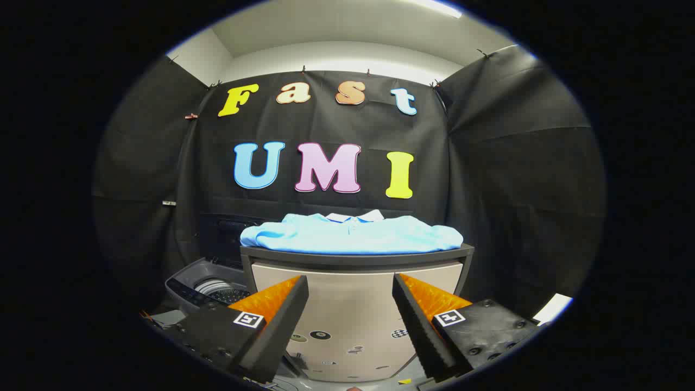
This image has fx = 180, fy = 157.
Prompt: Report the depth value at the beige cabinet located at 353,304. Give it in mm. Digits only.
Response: 254

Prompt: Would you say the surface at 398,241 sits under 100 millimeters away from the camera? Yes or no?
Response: No.

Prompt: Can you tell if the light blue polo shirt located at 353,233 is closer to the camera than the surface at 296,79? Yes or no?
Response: Yes.

